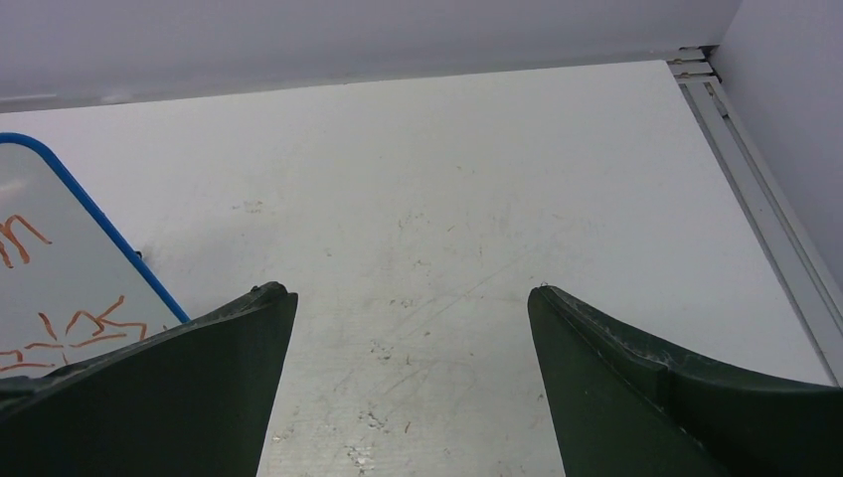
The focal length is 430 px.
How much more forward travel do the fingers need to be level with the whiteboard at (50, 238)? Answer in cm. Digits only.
10.3

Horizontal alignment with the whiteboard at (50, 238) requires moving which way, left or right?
left

